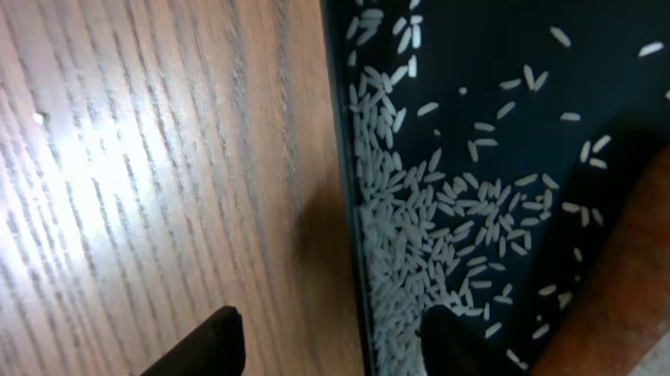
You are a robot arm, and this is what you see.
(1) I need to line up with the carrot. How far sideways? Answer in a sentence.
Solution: The arm's lateral step to align the jaws with the carrot is 10.4 cm to the right.
